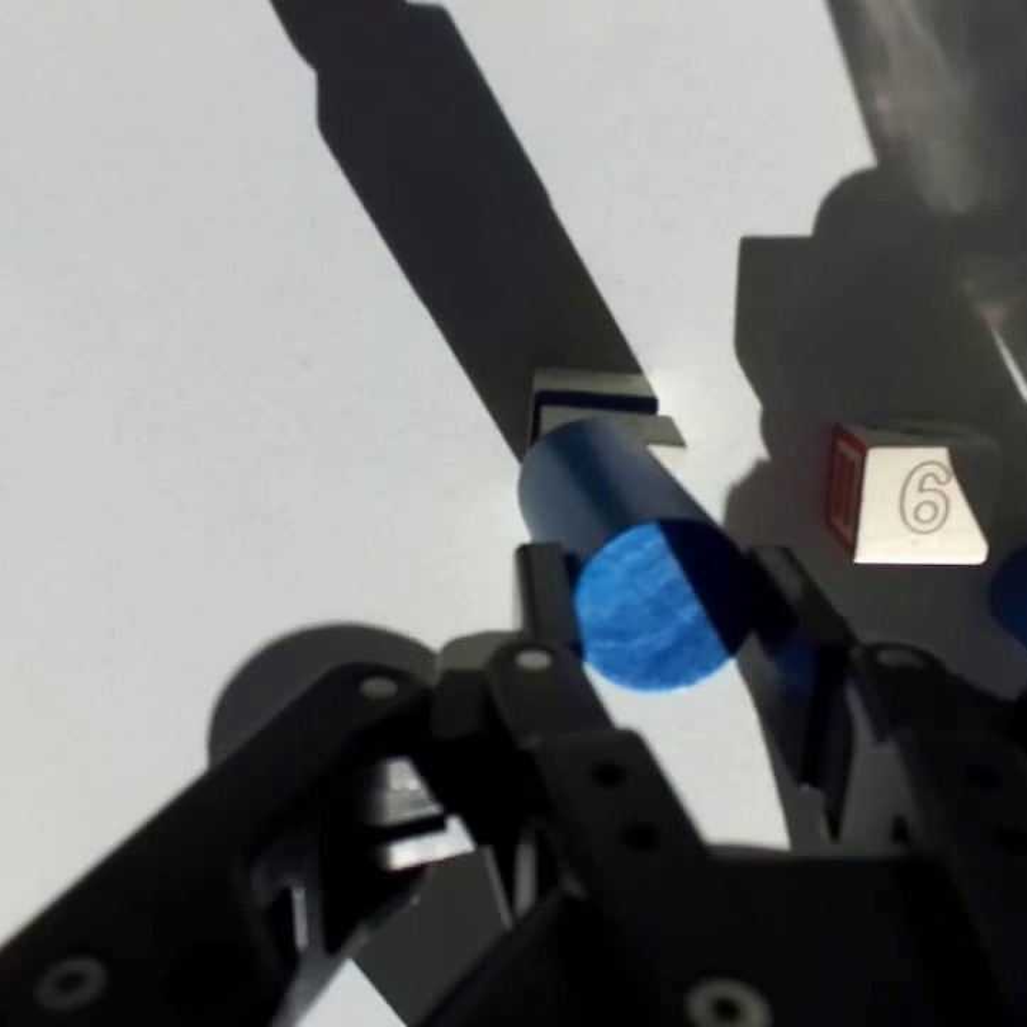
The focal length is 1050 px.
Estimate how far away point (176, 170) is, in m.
0.262
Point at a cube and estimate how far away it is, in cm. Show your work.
Position in the image: (915, 468)
Endpoints: (912, 421), (912, 564)
Span in pixels = 564 - 421 = 143 px
Real span: about 3.5 cm
Depth = focal length * real span / span in pixels = 1050 * 3.5 / 143 = 25.7 cm
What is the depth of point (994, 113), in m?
0.245
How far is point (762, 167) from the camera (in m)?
0.252
